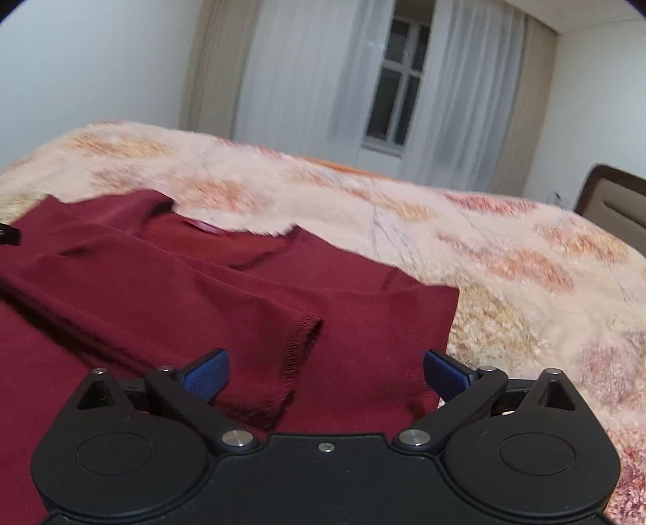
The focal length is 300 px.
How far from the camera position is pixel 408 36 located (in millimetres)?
2348

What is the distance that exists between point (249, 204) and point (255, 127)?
233.0 cm

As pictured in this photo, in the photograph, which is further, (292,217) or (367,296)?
(292,217)

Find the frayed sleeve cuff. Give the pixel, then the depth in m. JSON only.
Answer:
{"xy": [307, 343], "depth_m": 0.172}

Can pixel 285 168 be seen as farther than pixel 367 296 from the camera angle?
Yes

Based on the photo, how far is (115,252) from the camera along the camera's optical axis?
192mm

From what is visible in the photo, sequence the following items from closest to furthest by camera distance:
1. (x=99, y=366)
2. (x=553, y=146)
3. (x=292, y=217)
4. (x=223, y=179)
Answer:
1. (x=99, y=366)
2. (x=292, y=217)
3. (x=223, y=179)
4. (x=553, y=146)

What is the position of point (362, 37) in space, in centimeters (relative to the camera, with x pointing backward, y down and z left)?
(-189.7, -197.4, -28.8)

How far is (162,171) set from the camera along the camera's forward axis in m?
0.428

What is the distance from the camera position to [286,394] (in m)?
0.142

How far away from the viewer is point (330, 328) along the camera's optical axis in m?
0.186

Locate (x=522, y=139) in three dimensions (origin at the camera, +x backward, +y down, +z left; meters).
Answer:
(-2.076, -1.233, -1.736)

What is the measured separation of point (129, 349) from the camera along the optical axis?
131 millimetres

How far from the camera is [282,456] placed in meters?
0.051

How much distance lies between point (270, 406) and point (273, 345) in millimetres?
42

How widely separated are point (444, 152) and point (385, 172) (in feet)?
1.822

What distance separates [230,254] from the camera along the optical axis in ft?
0.828

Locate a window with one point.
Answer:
(394, 89)

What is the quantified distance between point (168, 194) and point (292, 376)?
0.345m
